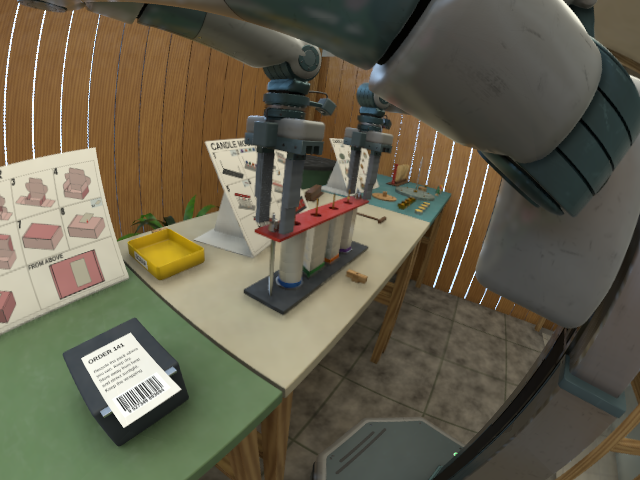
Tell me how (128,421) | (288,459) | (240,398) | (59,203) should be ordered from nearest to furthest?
(128,421), (240,398), (59,203), (288,459)

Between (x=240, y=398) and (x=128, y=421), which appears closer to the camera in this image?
(x=128, y=421)

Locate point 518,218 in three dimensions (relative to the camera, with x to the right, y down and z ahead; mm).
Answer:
(201, -22, 238)

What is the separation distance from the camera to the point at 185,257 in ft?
1.83

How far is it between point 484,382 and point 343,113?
2269 millimetres

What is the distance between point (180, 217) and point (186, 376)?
5.027 ft

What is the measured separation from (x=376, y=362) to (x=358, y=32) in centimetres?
155.5

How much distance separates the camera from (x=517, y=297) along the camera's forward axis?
27.1cm

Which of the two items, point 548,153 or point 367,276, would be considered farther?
point 367,276

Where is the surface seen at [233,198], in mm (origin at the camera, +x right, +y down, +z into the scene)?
(-206, -99, 649)

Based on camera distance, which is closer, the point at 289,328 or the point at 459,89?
the point at 459,89

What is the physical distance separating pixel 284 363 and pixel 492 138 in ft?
1.25

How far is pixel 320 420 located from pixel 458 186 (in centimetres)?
181.9

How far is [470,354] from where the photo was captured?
152.7 cm

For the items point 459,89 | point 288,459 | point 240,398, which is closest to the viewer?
point 459,89

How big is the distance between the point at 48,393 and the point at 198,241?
53.4 centimetres

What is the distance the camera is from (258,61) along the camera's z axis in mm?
311

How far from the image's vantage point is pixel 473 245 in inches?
78.74

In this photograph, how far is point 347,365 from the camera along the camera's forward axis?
55.33 inches

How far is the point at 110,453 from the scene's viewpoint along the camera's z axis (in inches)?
7.46

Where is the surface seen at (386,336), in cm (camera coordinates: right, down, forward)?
(33.6, 48.7, 134.5)

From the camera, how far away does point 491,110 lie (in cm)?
9.8

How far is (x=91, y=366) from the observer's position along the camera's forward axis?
220mm
